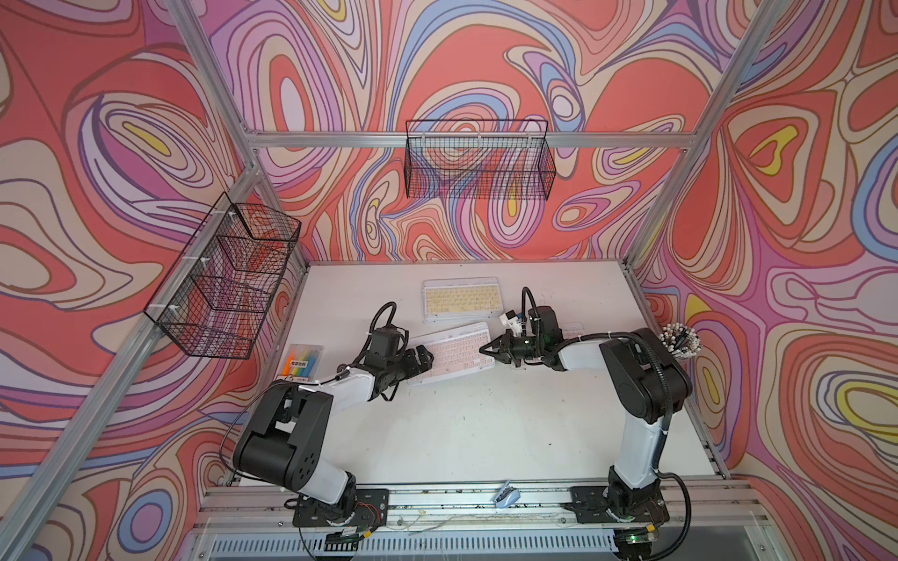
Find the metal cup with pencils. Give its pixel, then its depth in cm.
(681, 340), 84.4 cm
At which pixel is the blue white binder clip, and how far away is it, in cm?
(507, 496), 74.9 cm
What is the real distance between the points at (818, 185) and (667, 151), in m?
0.40
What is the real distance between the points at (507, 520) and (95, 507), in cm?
72.4
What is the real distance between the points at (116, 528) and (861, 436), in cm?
123.3
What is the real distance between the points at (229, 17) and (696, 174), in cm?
118.4
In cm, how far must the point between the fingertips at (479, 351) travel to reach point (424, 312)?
22.9
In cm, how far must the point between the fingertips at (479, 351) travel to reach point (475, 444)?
23.3
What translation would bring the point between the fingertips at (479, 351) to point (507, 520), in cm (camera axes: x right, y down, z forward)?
4.5, 33.4, -19.4
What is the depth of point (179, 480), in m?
0.70
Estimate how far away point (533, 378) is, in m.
0.95
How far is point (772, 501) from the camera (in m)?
0.73
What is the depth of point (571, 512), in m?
0.74
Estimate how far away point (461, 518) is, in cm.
74.3
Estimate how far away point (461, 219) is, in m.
1.14
